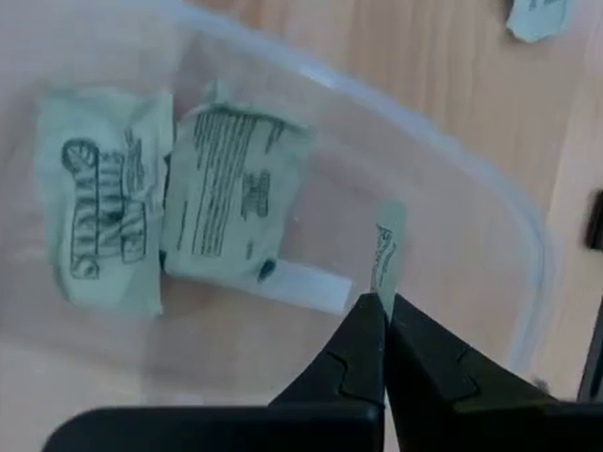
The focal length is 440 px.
(1) Determine whether the spot at pixel (263,39) or the spot at pixel (535,300) is closer to the camera.
Solution: The spot at pixel (263,39).
(2) Measure the spot at pixel (535,300) to the spot at pixel (127,345), straight line. (in m)
Solution: Approximately 0.147 m.
(3) Find which of the spot at pixel (526,373) and the spot at pixel (555,11) lies farther from the camera.
Solution: The spot at pixel (526,373).
